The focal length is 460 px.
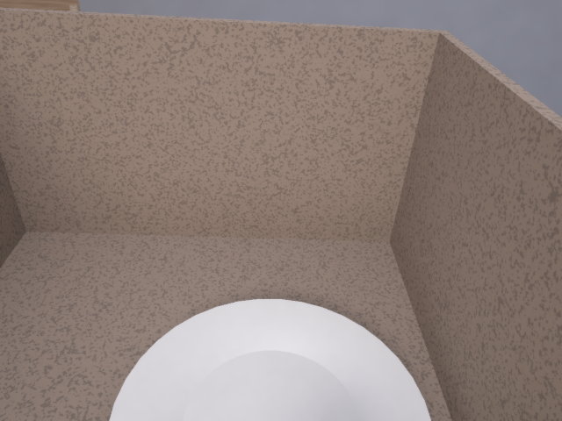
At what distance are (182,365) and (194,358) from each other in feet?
0.04

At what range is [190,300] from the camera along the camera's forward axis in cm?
40.9

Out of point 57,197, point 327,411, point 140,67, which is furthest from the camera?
point 57,197

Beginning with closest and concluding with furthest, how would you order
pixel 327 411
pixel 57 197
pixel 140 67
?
pixel 327 411
pixel 140 67
pixel 57 197

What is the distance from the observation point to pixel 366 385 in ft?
1.10

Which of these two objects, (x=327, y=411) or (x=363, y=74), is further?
(x=363, y=74)

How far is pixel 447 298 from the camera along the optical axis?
0.34 meters

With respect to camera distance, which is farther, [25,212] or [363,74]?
[25,212]

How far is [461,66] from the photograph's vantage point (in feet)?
1.08

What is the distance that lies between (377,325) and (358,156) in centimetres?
15.6

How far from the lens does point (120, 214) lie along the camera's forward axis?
1.532 ft

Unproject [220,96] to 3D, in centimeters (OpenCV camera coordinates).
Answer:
(-5.2, -9.9, 39.9)

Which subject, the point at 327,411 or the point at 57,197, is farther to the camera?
the point at 57,197

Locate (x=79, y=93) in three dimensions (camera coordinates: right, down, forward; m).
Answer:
(-0.173, -0.101, 0.394)

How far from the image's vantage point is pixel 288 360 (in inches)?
14.03

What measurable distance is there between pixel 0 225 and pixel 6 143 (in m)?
0.08

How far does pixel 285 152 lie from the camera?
431mm

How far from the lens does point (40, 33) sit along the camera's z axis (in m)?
0.37

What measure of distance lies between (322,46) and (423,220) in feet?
0.56

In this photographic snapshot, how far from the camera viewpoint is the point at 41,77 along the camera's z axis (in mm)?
386

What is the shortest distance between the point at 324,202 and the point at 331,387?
18.7cm

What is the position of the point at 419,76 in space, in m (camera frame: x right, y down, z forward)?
(0.118, -0.115, 0.393)

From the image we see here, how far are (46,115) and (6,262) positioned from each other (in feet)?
0.48
